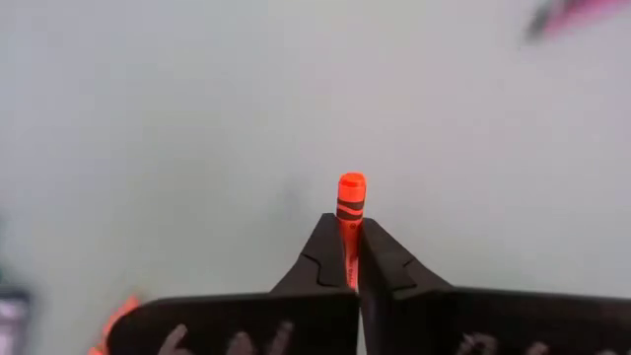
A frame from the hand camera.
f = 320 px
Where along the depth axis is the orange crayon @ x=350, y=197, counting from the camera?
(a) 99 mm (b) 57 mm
a
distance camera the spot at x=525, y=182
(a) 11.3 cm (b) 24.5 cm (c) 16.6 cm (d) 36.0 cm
c
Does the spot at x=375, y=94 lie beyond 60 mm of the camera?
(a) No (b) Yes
b
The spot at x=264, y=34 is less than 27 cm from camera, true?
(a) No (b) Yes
b
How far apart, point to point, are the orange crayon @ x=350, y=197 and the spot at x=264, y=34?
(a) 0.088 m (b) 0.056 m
a
